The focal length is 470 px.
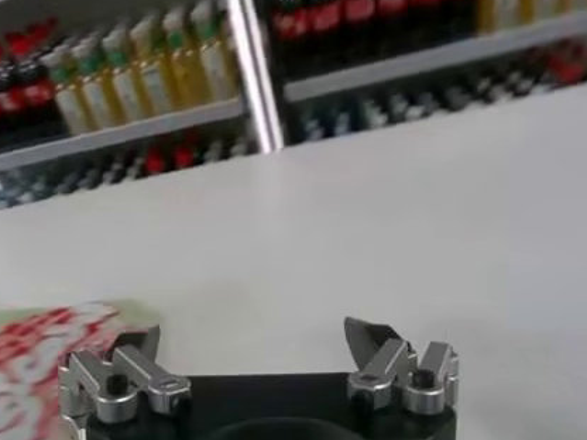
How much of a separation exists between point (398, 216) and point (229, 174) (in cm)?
22.6

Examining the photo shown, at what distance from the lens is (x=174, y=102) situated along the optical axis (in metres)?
1.08

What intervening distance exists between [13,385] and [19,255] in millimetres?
207

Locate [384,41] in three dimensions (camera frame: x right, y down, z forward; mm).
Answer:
(197, -394, 1070)

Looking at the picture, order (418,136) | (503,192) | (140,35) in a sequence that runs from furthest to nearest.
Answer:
(140,35)
(418,136)
(503,192)

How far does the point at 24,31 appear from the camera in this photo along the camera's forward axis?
119.9cm

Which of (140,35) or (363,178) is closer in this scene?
(363,178)

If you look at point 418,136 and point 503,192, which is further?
point 418,136

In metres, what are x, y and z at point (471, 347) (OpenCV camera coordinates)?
(0.111, 0.081, 0.304)

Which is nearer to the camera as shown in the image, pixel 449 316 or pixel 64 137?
pixel 449 316

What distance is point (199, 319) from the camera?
1.150 feet

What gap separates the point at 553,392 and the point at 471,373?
41 mm

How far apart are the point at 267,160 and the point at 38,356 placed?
14.07 inches

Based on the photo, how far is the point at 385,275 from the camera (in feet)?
1.22

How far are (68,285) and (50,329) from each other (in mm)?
65

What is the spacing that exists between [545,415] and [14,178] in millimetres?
1426

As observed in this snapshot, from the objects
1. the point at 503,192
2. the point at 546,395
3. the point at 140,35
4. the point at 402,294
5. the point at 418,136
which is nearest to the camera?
the point at 546,395

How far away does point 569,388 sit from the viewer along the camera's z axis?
0.880ft

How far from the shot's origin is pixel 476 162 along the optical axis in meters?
0.51

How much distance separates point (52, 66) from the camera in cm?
101.9

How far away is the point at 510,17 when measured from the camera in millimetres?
1061

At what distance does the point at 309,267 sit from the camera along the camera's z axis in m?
0.39

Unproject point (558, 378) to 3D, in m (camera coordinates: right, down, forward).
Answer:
(0.148, 0.089, 0.274)
